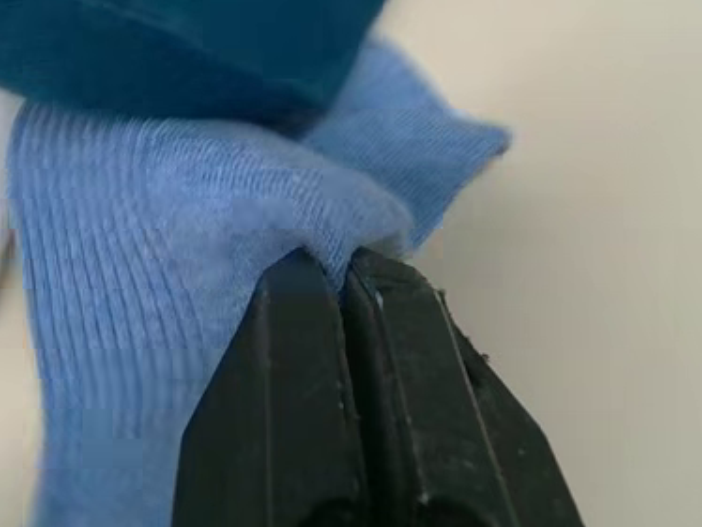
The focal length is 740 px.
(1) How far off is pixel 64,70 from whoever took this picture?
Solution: Roughly 11.5 centimeters from the viewpoint.
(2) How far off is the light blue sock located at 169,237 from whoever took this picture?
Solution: Roughly 10.9 centimeters from the viewpoint.
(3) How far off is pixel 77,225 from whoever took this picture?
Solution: Roughly 11.7 centimeters from the viewpoint.
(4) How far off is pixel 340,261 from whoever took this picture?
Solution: Roughly 9.0 centimeters from the viewpoint.
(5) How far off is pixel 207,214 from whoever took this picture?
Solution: Roughly 10.6 centimeters from the viewpoint.
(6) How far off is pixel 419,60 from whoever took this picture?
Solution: Roughly 19.0 centimeters from the viewpoint.
